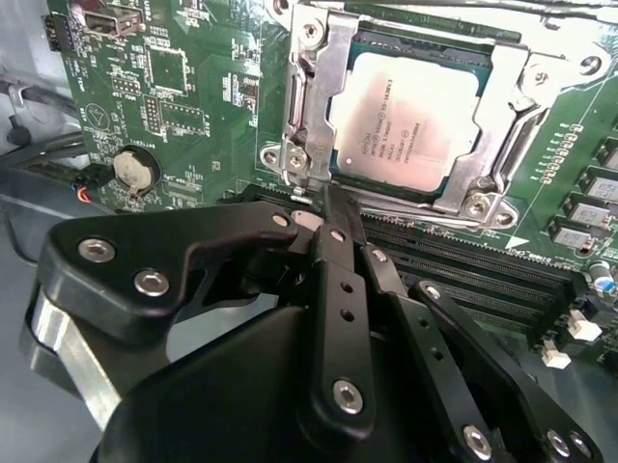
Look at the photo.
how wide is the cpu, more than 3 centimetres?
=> Yes
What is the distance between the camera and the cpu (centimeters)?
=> 12.6 centimetres
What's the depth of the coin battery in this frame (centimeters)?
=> 17.8 centimetres
